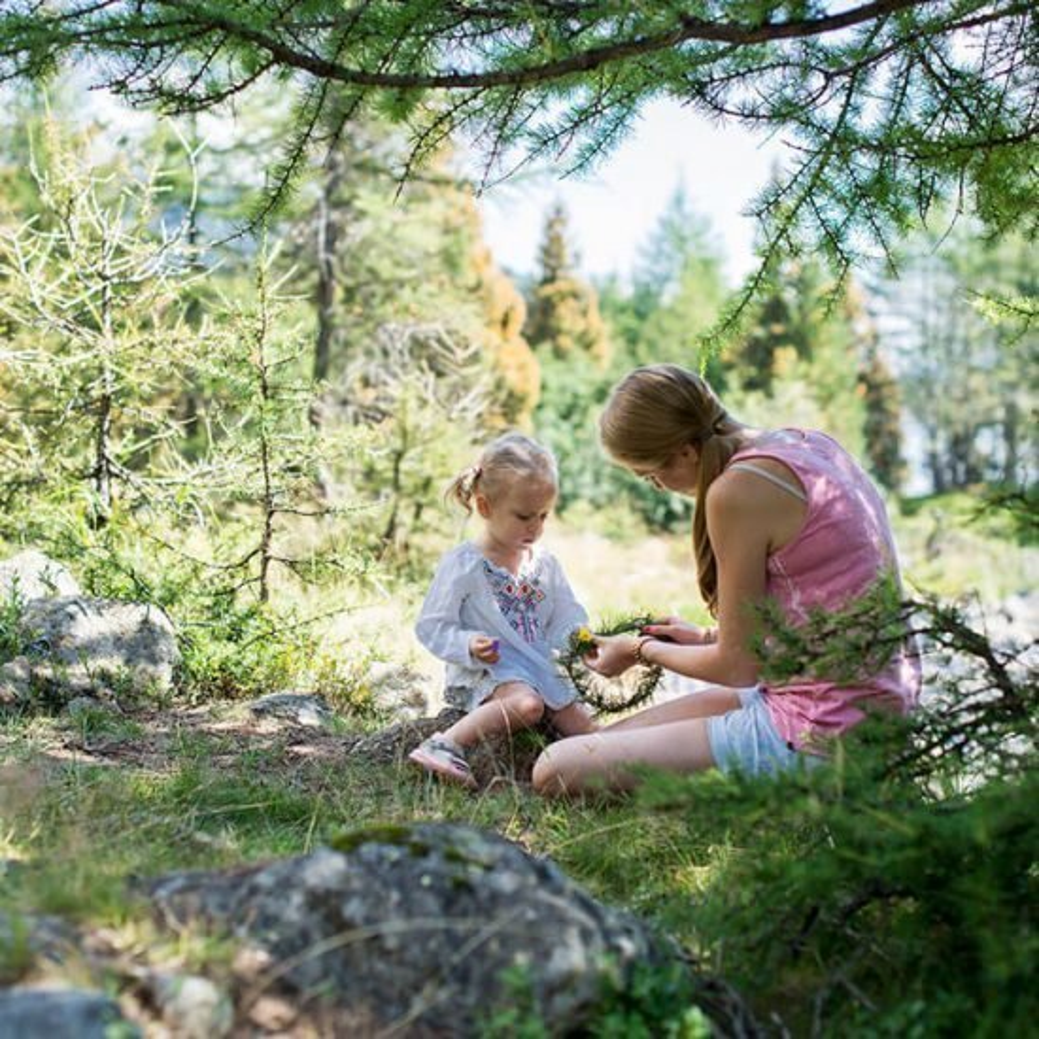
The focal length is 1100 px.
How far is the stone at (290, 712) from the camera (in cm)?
442.6
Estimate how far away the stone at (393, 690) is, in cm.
517.2
